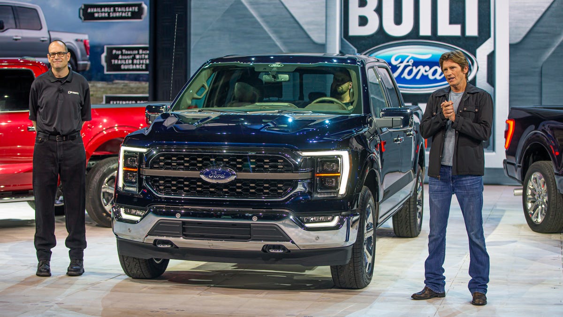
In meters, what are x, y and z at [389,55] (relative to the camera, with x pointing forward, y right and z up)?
(14.45, 1.90, 1.82)

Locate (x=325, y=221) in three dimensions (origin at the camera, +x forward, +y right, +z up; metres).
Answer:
(5.53, 0.30, -0.43)

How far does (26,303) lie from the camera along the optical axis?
5.68 metres

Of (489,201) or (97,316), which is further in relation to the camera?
(489,201)

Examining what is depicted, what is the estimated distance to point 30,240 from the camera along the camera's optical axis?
8555 millimetres

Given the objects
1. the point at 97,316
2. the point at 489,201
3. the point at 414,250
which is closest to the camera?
the point at 97,316

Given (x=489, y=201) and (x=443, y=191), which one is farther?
(x=489, y=201)

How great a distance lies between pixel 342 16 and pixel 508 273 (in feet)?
28.0

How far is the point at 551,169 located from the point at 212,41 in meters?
7.78

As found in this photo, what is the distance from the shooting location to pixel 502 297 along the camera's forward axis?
233 inches

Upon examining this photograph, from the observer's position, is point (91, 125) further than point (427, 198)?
No

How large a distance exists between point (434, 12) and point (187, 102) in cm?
830

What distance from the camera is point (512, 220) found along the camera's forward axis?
33.1 ft

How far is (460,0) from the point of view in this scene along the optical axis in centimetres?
1423

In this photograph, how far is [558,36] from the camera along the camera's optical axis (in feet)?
45.5

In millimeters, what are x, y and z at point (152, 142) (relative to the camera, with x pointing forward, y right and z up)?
(5828, -921, 117)

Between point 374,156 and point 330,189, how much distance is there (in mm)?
757

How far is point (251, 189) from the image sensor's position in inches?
220

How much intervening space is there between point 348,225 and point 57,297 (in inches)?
85.0

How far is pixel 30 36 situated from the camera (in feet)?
48.7

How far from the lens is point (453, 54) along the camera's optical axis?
5.55 metres

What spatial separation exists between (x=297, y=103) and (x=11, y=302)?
9.04ft

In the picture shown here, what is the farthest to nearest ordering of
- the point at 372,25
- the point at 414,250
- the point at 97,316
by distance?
the point at 372,25
the point at 414,250
the point at 97,316
